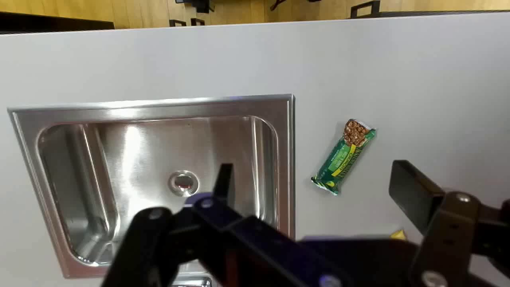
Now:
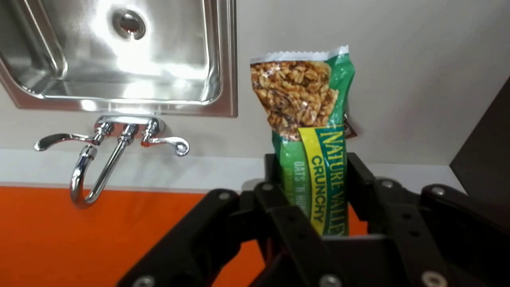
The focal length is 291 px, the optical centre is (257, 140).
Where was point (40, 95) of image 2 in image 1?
[95, 263]
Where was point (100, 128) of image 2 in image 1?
out of view
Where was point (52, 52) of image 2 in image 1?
[107, 214]
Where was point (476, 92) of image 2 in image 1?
out of view
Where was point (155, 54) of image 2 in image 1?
hidden
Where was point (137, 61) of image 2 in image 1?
hidden
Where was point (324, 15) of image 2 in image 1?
[374, 164]
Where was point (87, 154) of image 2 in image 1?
out of view
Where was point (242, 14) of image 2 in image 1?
[299, 170]
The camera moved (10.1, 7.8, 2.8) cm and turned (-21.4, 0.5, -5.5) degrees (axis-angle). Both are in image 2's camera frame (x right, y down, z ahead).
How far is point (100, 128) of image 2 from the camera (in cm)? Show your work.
Match in image 1: out of view, so can't triangulate
Estimated depth ~ 61.1 cm
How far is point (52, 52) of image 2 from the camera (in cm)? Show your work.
Match in image 1: (107, 214)
Lens distortion: small
Without the rotation = (107, 214) rotated by (21.4, -0.5, 5.5) degrees = (105, 89)
Shift in x = 105 - 52 = 53 px
Pixels from centre = 105 - 257 = -152 px
Depth = (focal length * move right - pixels from centre * move ahead) / shift = (291 * 10.1 - (-152) * 2.8) / 53 = (2939.1 - (-425.6)) / 53 = 3364.7 / 53 = 63.5 cm
